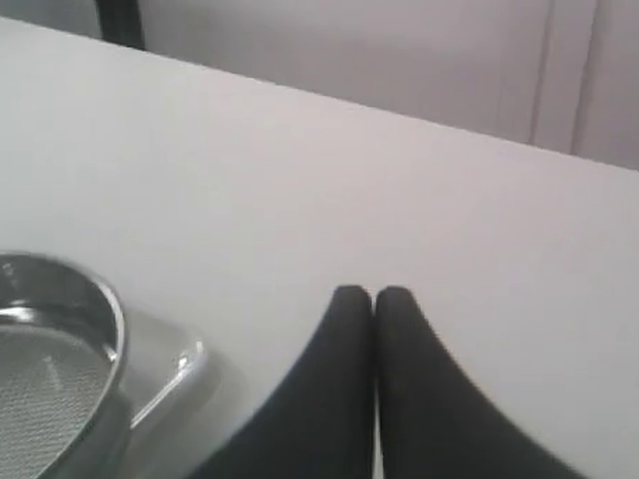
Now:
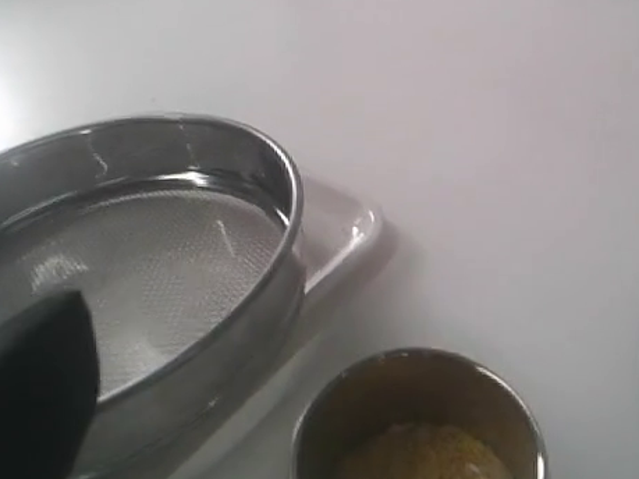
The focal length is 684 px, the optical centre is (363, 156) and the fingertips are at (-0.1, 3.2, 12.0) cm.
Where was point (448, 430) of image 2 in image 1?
out of view
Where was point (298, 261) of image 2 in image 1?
[125, 397]
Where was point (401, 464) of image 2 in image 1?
out of view
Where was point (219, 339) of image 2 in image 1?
out of view
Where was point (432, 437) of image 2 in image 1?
out of view
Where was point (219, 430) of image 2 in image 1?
out of view
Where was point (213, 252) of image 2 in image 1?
[38, 391]
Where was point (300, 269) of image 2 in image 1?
[126, 405]
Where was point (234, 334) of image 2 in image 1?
out of view
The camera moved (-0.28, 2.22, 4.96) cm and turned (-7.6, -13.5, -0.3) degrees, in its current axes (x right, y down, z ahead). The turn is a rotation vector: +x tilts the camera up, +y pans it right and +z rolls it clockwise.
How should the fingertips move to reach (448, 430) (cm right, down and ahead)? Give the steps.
In image 1: out of view, so can't triangulate
Depth ≈ 23.0 cm
Right of the camera = (x − centre x) × depth ÷ focal length = (448 − 363) × 23.0 ÷ 684 = 2.9 cm
Down from the camera = (y − centre y) × depth ÷ focal length = (430 − 156) × 23.0 ÷ 684 = 9.2 cm
Offset = (right, down, depth) − fingertips = (2.9, 9.2, 23.0) − (-0.1, 3.2, 12.0) = (3.0, 6.0, 11.0) cm
Is that point where the fingertips would close? no
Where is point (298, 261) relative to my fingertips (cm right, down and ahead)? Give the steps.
In image 1: (125, 397)
Lens distortion: small
Without the rotation = (125, 397) rotated by (7.6, 13.5, 0.3) degrees = (299, 289)
Shift in y = 289 − 261 = 28 px
Pixels from centre = 289 − 156 = 133 px
Depth = (focal length × move down − pixels from centre × move ahead) ÷ shift = (684 × 2.22 − 133 × 4.96) ÷ 28 = (1518.48 − 659.68) ÷ 28 = 858.8 ÷ 28 = 30.7 cm
Right of the camera = (x − centre x) × depth ÷ focal length = (298 − 363) × 30.7 ÷ 684 = -2.9 cm
Down from the camera = (y − centre y) × depth ÷ focal length = (261 − 156) × 30.7 ÷ 684 = 4.7 cm
Offset = (right, down, depth) − fingertips = (-2.9, 4.7, 30.7) − (-0.1, 3.2, 12.0) = (-2.8, 1.5, 18.7) cm
Is that point where the fingertips would close? no
